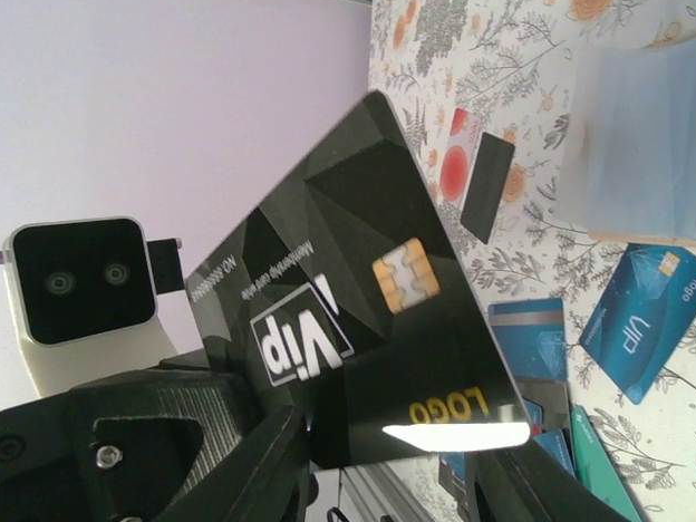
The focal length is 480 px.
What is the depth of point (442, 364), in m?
0.07
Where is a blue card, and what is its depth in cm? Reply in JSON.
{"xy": [661, 282], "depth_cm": 24.7}
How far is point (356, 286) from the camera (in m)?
0.08
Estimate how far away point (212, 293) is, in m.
0.12
